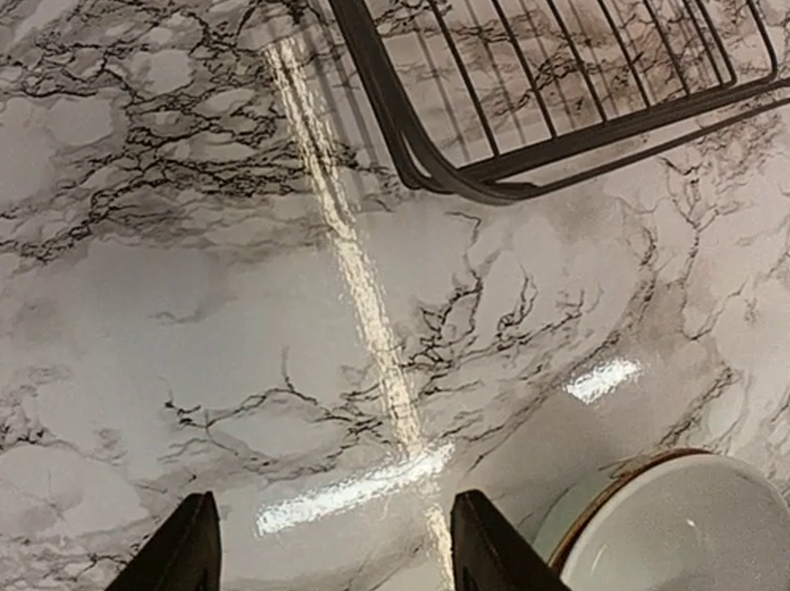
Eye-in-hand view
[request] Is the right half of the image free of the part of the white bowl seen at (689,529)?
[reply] no
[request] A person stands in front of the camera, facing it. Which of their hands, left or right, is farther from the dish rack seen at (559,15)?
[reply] right
